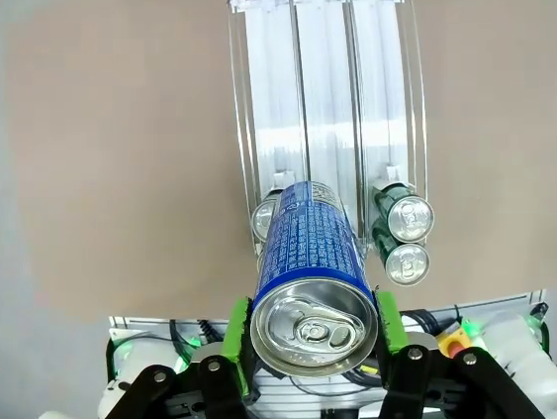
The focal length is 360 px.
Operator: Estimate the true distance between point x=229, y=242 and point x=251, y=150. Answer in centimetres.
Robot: roughly 14.6 cm
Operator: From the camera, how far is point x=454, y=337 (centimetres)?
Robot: roughly 63.7 cm
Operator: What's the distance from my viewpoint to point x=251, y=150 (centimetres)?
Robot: roughly 50.8 cm
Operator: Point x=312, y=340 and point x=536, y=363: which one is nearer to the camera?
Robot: point x=312, y=340
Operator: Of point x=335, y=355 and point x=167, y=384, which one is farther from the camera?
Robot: point x=335, y=355
